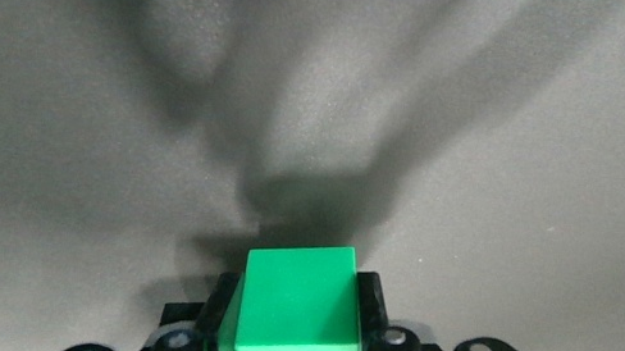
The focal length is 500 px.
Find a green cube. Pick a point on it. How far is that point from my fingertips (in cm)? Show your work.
Where the fingertips would meet: pixel (300, 322), depth ≈ 16.4 cm
Green cube: pixel (297, 327), depth ≈ 13.3 cm
Ahead = object depth - fingertip depth = 13.3 - 16.4 = -3.1 cm
Right of the fingertips ≈ 0.1 cm
Down from the fingertips ≈ -1.1 cm
Straight-line distance = √(ahead² + right² + down²) = √((-3.1)² + 0.1² + (-1.1)²) = 3.3 cm
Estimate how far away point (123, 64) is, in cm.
13.3
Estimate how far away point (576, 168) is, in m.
0.157
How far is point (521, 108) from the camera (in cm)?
14.3
